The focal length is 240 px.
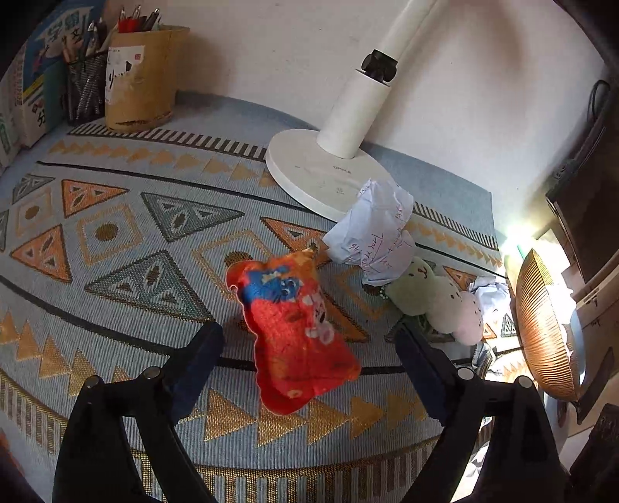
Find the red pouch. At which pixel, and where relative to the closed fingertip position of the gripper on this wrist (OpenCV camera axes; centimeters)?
(296, 333), offset (-0.5, 0.2, -1.9)

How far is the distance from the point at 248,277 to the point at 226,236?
0.052m

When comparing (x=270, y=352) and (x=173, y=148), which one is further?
(x=173, y=148)

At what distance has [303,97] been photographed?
0.864 feet

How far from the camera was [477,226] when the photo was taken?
350 mm

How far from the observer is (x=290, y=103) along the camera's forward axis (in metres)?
0.271

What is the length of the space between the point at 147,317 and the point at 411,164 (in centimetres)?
37.7

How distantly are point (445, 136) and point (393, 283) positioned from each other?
28.8 cm

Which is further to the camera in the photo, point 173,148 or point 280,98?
point 280,98

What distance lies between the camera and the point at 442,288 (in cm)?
16.5

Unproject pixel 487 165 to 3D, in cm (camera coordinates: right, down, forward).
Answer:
(32.9, -16.9, 31.6)

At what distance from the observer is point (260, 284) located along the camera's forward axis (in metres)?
0.118

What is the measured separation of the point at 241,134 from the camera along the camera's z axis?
0.242m

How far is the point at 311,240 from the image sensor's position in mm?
184

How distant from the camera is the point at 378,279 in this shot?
6.42 inches

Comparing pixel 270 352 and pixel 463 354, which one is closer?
pixel 270 352

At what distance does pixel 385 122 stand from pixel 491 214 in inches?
11.26

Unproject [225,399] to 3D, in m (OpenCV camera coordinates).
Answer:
(-0.041, 0.071, 0.100)
